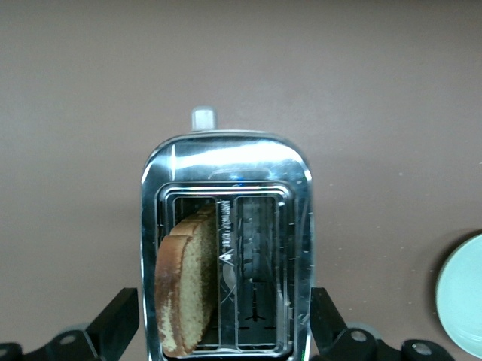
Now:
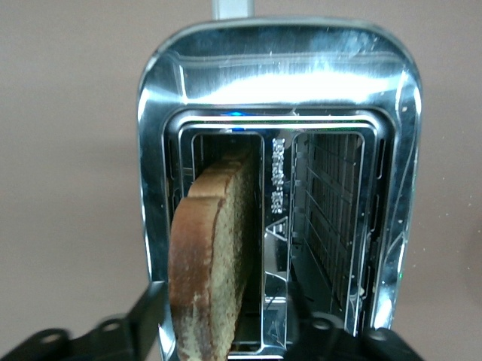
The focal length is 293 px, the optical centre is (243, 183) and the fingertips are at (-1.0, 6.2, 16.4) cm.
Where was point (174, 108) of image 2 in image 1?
[164, 182]
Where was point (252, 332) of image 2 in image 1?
[215, 339]
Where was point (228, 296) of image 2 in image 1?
[195, 304]
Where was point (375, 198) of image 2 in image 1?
[289, 237]
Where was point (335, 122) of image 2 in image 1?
[260, 190]
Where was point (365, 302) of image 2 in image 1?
[291, 312]
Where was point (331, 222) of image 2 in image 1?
[268, 257]
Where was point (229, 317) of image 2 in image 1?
[195, 320]
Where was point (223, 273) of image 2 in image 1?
[190, 285]
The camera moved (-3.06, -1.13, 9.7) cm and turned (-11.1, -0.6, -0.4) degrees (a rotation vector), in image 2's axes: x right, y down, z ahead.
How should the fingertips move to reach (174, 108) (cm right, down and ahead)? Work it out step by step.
In image 1: (164, 182)
Lens distortion: small
With the camera's turn undone = (164, 182) rotated by (11.1, 0.6, 0.4) degrees = (166, 124)
Parallax in y = 124 - 108 = 16 px
Pixels from centre = 124 - 183 = -59 px
Depth = (focal length * move down - pixels from centre * move ahead) / parallax = (293 * (-1.13) - (-59) * 9.7) / 16 = (-331.09 - (-572.3)) / 16 = 241.21 / 16 = 15.1 cm
Right of the camera = (x - centre x) * depth / focal length = (174 - 243) * 15.1 / 293 = -3.6 cm
Down from the camera = (y - centre y) * depth / focal length = (108 - 183) * 15.1 / 293 = -3.9 cm
Offset = (right, down, depth) - fingertips = (-3.6, -3.9, 15.1) - (-1.0, 6.2, 16.4) = (-2.6, -10.1, -1.3) cm
If I closed now, would that point be between the fingertips? no
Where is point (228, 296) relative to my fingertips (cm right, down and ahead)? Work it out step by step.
In image 1: (195, 304)
Lens distortion: small
With the camera's turn undone = (195, 304) rotated by (11.1, 0.6, 0.4) degrees = (200, 241)
Parallax in y = 241 - 296 = -55 px
Pixels from centre = 241 - 183 = 58 px
Depth = (focal length * move down - pixels from centre * move ahead) / parallax = (293 * (-1.13) - 58 * 9.7) / (-55) = (-331.09 - 562.6) / (-55) = -893.69 / (-55) = 16.2 cm
Right of the camera = (x - centre x) * depth / focal length = (228 - 243) * 16.2 / 293 = -0.8 cm
Down from the camera = (y - centre y) * depth / focal length = (296 - 183) * 16.2 / 293 = 6.2 cm
Offset = (right, down, depth) - fingertips = (-0.8, 6.2, 16.2) - (-1.0, 6.2, 16.4) = (0.2, 0.0, -0.2) cm
If I closed now, would that point be between the fingertips? yes
